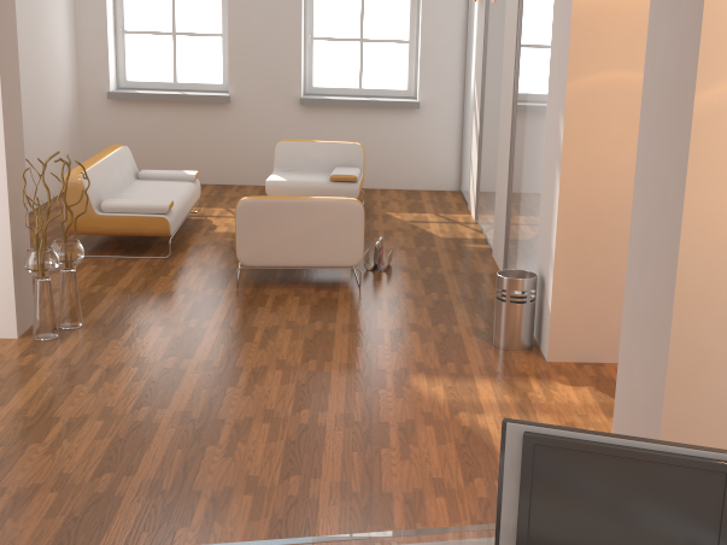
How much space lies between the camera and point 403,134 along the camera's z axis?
12134 millimetres

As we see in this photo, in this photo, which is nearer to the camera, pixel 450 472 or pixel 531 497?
pixel 531 497

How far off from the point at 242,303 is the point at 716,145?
14.2 ft

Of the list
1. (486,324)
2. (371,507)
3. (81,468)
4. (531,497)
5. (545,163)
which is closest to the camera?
(531,497)

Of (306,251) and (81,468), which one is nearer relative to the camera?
(81,468)

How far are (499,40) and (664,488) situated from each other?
24.3 feet

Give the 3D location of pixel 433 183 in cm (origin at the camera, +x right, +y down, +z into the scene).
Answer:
(81, -101, 1227)

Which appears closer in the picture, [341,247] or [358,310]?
[358,310]

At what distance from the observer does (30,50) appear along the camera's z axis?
1034 centimetres

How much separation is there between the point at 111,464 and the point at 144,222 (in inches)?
159

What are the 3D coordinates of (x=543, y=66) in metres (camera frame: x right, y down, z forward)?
(1.14, -1.31, 6.79)

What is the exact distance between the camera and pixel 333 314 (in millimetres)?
7160

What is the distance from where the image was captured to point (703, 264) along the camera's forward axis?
3705mm

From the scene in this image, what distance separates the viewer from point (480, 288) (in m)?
7.91

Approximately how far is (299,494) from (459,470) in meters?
0.75

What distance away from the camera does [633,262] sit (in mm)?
4314

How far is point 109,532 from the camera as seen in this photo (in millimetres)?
4126

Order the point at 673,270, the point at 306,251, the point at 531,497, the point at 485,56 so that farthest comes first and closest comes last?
the point at 485,56
the point at 306,251
the point at 673,270
the point at 531,497

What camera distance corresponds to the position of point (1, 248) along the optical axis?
20.9 feet

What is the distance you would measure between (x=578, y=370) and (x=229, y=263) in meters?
3.38

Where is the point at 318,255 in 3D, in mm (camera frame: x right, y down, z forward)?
(-318, -124, 7722)

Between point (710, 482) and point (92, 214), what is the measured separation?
7110mm

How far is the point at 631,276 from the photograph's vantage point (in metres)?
4.35
